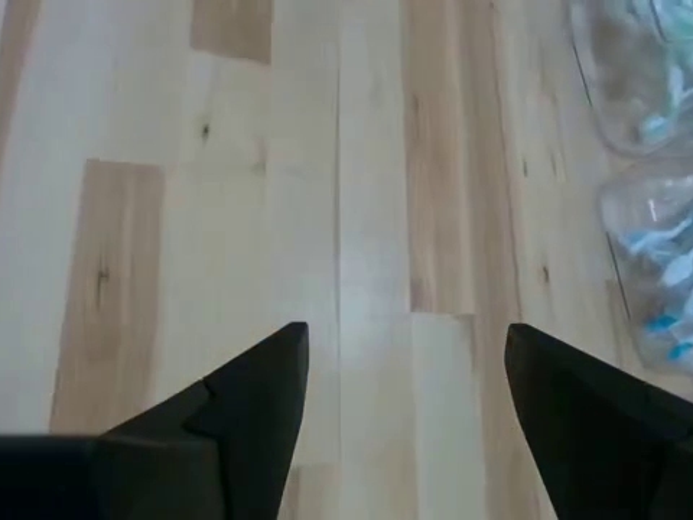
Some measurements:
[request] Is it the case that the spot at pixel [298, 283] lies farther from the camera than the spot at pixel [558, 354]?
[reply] Yes.
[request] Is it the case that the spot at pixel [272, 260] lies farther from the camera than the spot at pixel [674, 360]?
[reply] No.
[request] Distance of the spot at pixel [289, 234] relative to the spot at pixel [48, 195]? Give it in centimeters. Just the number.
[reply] 11.6
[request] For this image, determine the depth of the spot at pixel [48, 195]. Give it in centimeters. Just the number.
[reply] 22.6
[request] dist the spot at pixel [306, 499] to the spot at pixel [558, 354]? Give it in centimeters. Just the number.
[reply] 18.5
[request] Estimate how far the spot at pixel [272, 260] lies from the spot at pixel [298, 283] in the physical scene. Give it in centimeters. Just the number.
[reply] 1.9
